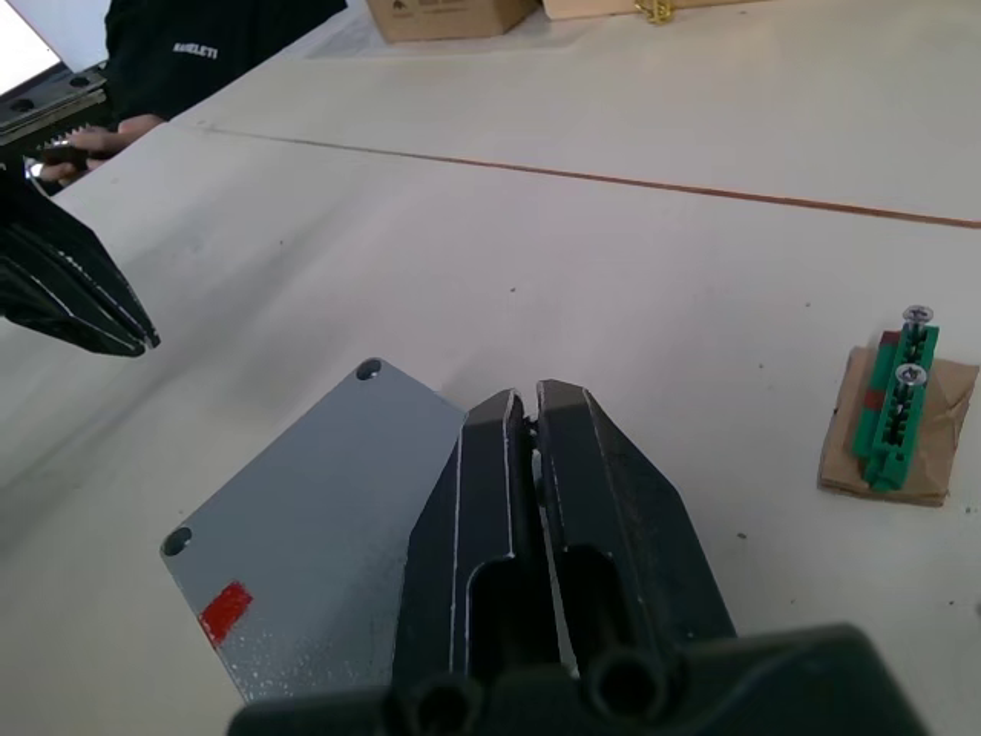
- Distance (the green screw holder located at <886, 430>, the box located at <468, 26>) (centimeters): 45.9
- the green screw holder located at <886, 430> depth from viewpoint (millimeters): 147
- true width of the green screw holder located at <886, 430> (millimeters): 14
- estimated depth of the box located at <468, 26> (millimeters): 481
